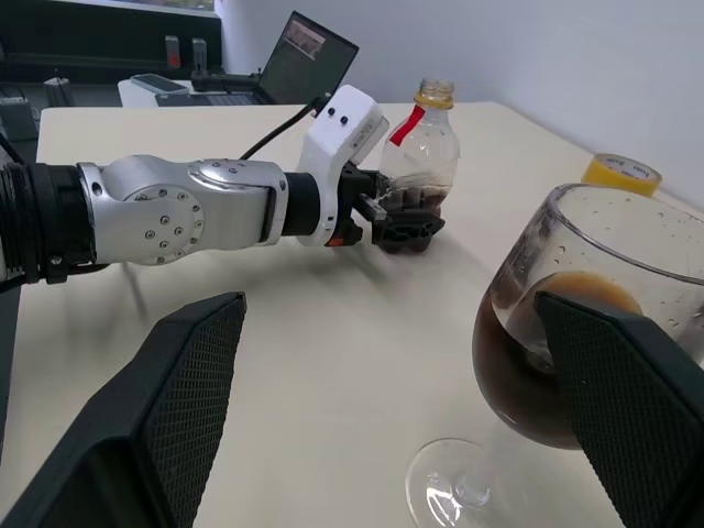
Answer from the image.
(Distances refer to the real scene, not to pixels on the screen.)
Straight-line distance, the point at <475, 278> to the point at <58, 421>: 331 millimeters.
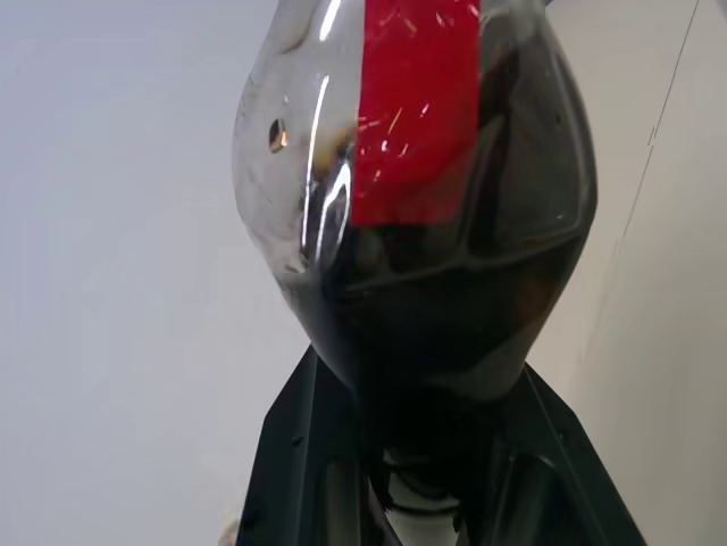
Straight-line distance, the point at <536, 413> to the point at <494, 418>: 7 millimeters.
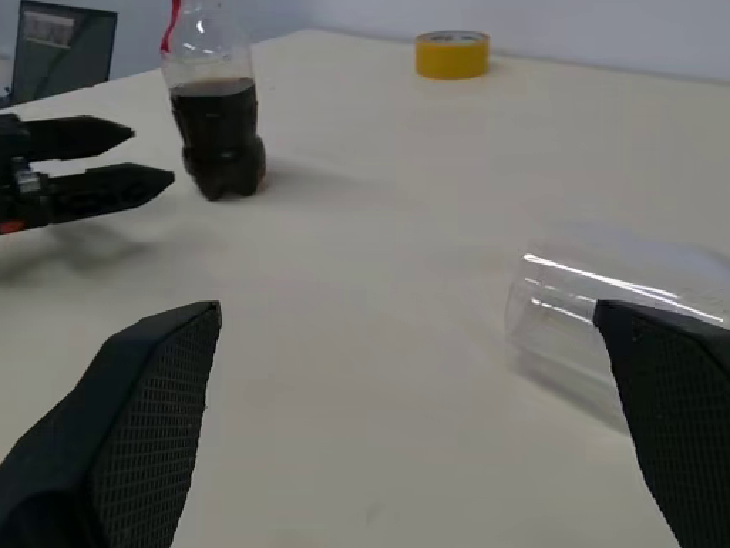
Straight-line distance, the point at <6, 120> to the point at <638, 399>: 346 millimeters.
